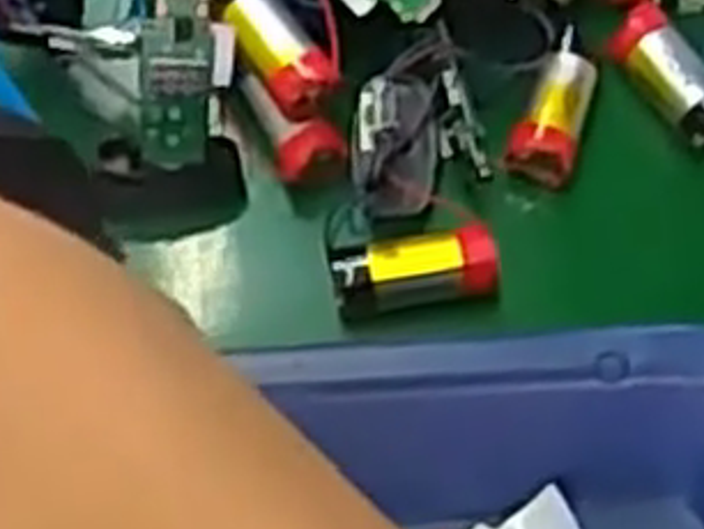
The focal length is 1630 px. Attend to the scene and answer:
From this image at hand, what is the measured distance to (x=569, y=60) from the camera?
1.269 feet

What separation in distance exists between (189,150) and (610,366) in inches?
4.28

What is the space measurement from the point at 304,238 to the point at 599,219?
0.071 metres

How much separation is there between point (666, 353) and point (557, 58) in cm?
8.5

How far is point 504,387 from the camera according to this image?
338mm

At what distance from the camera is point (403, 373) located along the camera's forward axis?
337 mm

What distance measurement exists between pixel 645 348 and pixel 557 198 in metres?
0.071

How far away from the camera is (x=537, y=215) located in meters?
0.397

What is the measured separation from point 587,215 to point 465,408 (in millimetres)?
78

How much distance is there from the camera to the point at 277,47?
0.370 m

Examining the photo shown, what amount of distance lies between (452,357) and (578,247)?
0.073 metres

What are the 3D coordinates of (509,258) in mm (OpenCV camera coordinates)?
(38, -1, 397)

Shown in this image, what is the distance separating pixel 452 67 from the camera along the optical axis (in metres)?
0.378

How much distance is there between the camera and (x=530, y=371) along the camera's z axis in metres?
0.336

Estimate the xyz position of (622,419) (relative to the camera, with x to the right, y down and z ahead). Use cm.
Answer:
(5.7, 3.3, 34.0)

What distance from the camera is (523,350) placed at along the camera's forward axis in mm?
335

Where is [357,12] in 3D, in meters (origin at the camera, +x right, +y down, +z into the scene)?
(0.002, -0.055, 0.365)

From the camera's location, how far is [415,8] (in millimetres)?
363
